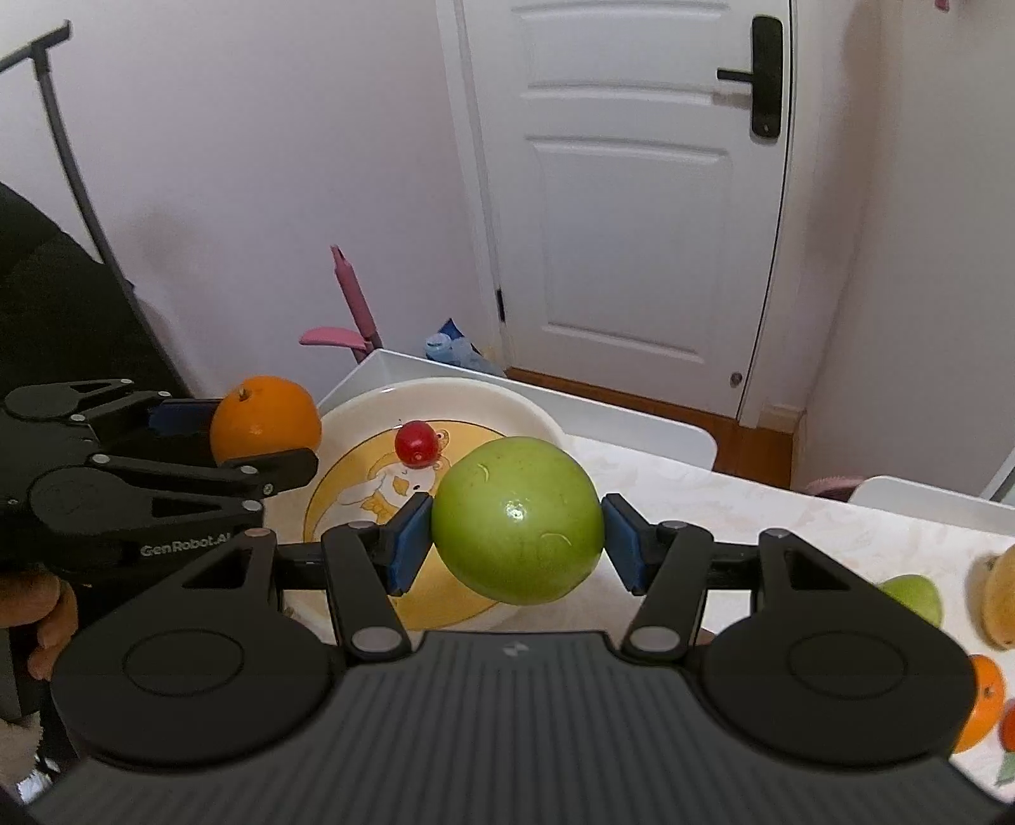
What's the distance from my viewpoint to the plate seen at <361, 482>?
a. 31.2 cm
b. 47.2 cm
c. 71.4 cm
a.
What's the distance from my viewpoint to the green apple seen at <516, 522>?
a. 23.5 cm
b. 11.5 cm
b.
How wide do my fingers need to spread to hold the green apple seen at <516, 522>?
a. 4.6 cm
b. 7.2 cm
a.
